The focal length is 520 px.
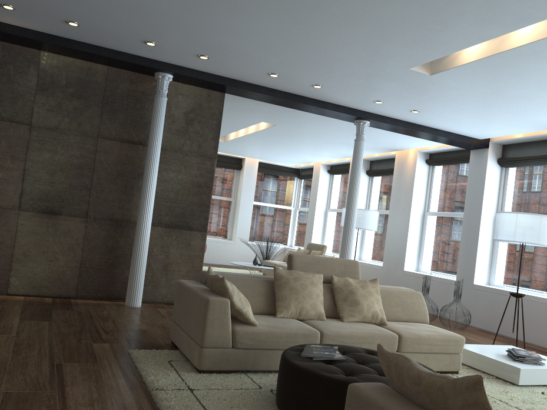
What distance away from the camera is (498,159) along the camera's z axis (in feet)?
27.9

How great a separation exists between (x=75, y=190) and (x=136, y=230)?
869 millimetres

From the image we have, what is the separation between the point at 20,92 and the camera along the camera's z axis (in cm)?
612

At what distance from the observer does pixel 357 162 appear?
7628 millimetres

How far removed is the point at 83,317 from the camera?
5387 mm

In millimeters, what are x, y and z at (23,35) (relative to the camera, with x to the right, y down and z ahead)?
(-2729, -1855, 5745)

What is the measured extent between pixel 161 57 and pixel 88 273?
2765mm

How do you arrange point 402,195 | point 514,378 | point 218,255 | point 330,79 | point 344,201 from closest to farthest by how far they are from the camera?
1. point 514,378
2. point 330,79
3. point 402,195
4. point 344,201
5. point 218,255

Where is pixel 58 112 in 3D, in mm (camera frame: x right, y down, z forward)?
(-2572, -1106, 6288)

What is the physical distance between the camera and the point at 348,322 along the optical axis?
4745mm

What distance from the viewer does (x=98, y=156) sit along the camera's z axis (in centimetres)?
648

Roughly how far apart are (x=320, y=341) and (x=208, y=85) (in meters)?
3.87

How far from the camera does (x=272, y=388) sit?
372 cm

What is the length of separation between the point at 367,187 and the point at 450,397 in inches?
414

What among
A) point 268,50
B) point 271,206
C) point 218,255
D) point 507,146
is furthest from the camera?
point 271,206

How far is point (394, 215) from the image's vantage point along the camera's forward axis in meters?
10.5

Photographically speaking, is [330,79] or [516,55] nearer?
[516,55]

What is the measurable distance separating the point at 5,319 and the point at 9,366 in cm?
151

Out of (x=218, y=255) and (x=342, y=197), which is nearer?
(x=342, y=197)

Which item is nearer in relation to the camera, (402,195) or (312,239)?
(402,195)

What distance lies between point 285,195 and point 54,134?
9568mm

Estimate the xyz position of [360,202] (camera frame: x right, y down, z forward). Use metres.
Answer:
(1.99, -0.05, 11.99)

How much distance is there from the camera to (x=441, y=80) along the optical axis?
571 cm
